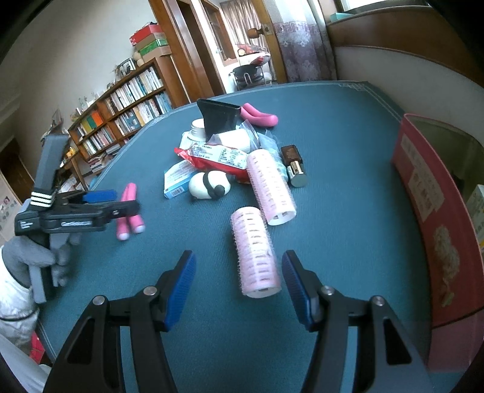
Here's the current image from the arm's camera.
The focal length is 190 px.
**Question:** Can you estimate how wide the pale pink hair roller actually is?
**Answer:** Approx. 2.5 centimeters.

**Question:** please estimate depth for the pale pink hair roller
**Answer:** Approx. 12.2 centimeters.

